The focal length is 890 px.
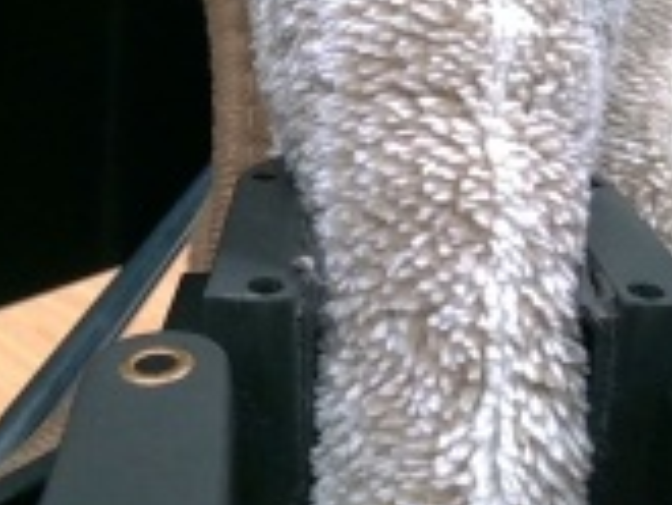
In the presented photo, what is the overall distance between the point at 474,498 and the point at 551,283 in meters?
0.021

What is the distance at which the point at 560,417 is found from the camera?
82 millimetres

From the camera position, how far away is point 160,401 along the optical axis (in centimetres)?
7.0

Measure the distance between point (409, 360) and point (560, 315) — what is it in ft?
0.049

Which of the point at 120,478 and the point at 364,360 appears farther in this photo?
the point at 364,360

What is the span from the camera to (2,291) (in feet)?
4.552

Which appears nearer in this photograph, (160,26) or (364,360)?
(364,360)

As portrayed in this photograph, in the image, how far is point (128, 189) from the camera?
4.972 ft

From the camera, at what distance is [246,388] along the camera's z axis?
80 millimetres

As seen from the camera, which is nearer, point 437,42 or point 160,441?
point 160,441

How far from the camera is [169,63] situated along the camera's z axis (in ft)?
4.909

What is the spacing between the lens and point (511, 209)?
0.084m

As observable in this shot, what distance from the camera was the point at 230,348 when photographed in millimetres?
80

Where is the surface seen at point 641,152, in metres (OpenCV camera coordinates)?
(0.044, -0.014, 0.126)

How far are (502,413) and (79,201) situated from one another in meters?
1.429

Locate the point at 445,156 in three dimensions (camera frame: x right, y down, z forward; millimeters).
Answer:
(11, -9, 86)

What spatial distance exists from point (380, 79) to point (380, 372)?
29mm

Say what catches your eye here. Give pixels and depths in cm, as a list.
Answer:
- slipper (482,120): 8.6 cm
